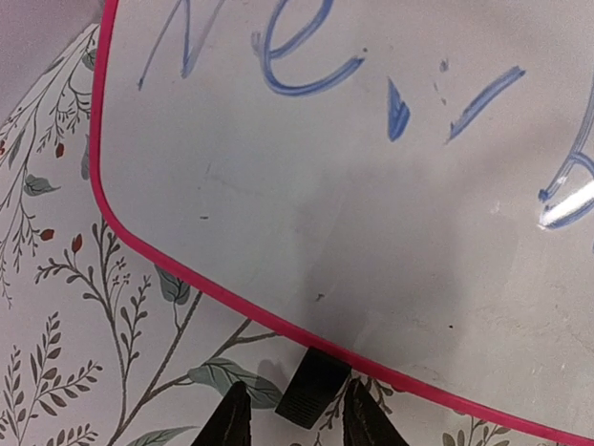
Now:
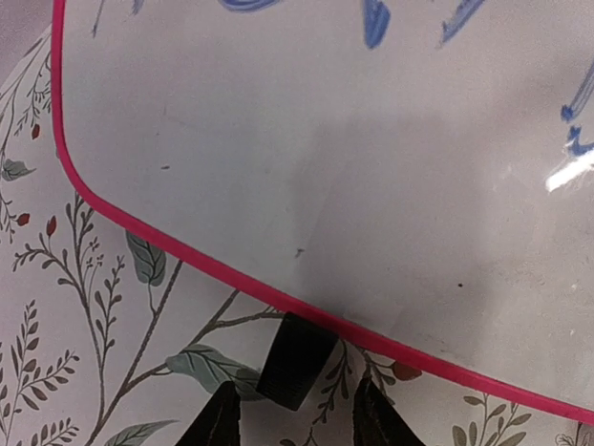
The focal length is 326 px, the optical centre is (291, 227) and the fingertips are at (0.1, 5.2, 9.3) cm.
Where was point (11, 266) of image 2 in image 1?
[34, 279]
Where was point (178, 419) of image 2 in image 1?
[197, 425]
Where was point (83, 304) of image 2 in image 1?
[108, 318]
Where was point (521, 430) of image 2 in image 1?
[505, 438]
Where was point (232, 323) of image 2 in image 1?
[251, 339]
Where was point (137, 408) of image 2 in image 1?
[157, 415]
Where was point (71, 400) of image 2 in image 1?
[91, 407]
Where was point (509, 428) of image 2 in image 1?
[493, 436]
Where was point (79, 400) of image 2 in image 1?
[100, 407]
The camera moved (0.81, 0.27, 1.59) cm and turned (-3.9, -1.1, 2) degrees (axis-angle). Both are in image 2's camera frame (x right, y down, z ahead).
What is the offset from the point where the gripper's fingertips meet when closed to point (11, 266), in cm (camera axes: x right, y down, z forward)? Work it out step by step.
Match in image 1: (34, 279)
Lens distortion: too large to triangulate
Depth ≈ 11.6 cm
Right of the camera ≈ -13.6 cm
Down from the camera ≈ 1.9 cm
Offset = (right, down, depth) − fingertips = (-13.6, 1.9, 11.6) − (0.1, 5.2, 9.3) = (-13.7, -3.3, 2.3) cm
Would closing now pinch that exact spot? no
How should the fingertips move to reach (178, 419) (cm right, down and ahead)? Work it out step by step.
Match in image 1: (197, 425)
Lens distortion: too large to triangulate
Depth ≈ 9.6 cm
Right of the camera ≈ -4.0 cm
Down from the camera ≈ 6.8 cm
Offset = (right, down, depth) − fingertips = (-4.0, 6.8, 9.6) − (0.1, 5.2, 9.3) = (-4.1, 1.6, 0.3) cm
Would closing now pinch that exact spot? maybe
